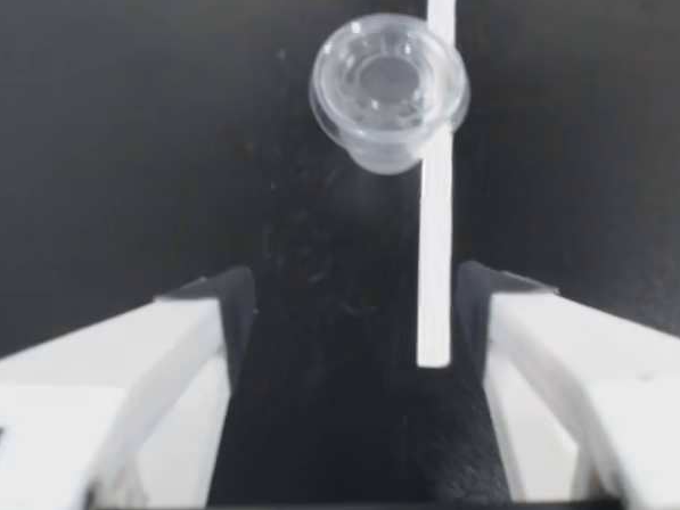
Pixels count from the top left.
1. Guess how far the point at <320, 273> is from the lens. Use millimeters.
218
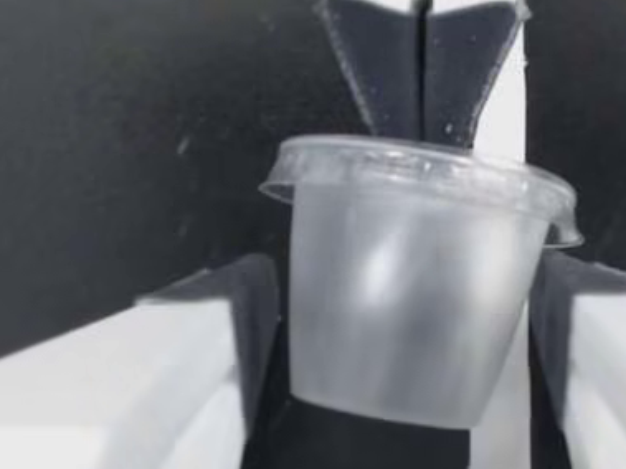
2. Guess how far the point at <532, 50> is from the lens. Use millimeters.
183
